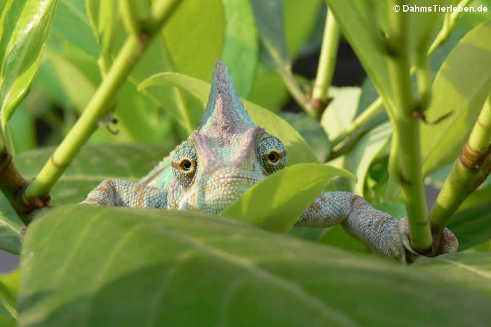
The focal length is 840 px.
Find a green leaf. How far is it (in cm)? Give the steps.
Pixel: (252, 109)
Edges: (156, 73), (315, 154)
Apparent size = sqrt((315 - 156)**2 + (154 - 73)**2) = 178 px
True size ~ 7.7 cm
Distance from the camera = focal length * true size / apparent size = 840 * 7.7 / 178 = 36.3 cm
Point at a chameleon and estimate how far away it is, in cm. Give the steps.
Pixel: (242, 168)
Edges: (100, 183), (456, 242)
Apparent size = sqrt((456 - 100)**2 + (242 - 183)**2) = 361 px
True size ~ 16.1 cm
Distance from the camera = focal length * true size / apparent size = 840 * 16.1 / 361 = 37.5 cm
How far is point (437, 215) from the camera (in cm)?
31.2
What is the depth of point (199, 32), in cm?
41.5
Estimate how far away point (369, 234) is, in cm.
35.8
